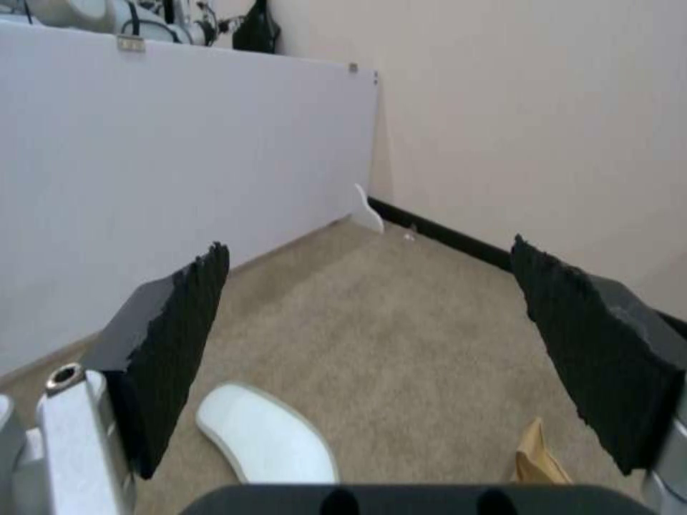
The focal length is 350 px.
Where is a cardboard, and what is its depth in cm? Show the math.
Pixel: (539, 458)
Edges: (515, 469), (550, 451)
Apparent size = √((550 - 515)² + (469 - 451)²) = 39 px
Physical size ≈ 5.7 cm
Depth = focal length · physical size / apparent size = 350 · 5.7 / 39 = 51.2 cm
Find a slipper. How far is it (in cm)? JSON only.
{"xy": [265, 436], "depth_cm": 52.3}
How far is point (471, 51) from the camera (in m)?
1.089
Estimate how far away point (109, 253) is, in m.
0.656
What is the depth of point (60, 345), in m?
0.623
